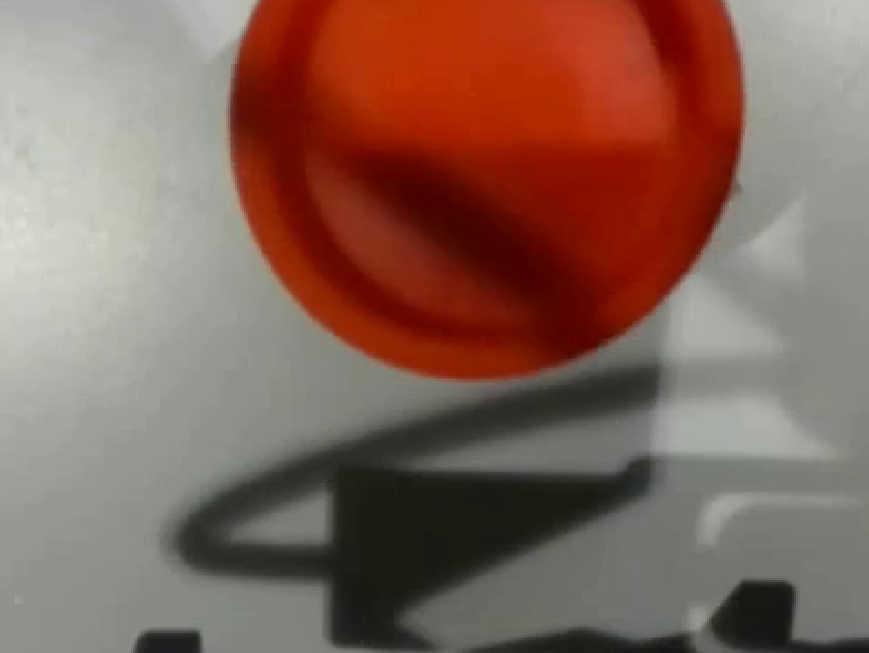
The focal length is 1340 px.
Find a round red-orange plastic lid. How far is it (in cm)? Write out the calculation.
Position in the image: (489, 104)
Edges: (228, 114), (744, 114)
Span in pixels = 744 − 228 = 516 px
True span ≈ 5.1 cm
Distance from the camera = focal length × true span ÷ span in pixels = 1340 × 5.1 ÷ 516 = 13.2 cm
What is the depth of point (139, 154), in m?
0.191
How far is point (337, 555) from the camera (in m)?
0.205
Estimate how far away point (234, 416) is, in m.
0.200
